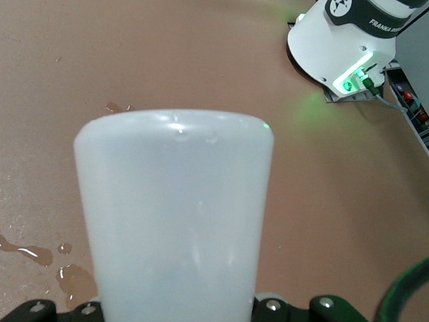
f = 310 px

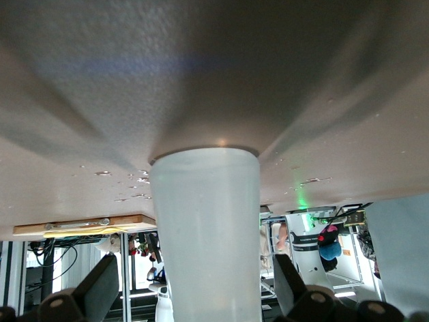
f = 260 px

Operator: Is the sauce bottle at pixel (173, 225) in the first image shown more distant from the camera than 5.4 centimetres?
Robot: Yes
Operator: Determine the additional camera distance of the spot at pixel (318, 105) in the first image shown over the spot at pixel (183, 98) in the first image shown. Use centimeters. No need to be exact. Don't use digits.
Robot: Eleven centimetres
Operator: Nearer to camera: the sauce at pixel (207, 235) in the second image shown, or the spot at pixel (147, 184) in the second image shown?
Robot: The sauce at pixel (207, 235) in the second image shown
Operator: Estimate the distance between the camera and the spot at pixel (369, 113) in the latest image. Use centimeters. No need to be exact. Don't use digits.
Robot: Twelve centimetres
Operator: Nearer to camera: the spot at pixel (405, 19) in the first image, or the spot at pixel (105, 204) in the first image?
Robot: The spot at pixel (105, 204) in the first image
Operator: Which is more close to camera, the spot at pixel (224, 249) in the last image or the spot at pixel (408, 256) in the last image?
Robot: The spot at pixel (224, 249) in the last image
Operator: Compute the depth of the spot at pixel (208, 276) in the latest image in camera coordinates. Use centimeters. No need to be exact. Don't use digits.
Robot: Fourteen centimetres
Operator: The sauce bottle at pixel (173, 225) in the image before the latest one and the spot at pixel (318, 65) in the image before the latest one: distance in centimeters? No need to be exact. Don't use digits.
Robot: Fifty centimetres
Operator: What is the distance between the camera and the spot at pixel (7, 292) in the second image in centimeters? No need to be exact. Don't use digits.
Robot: Sixty-nine centimetres
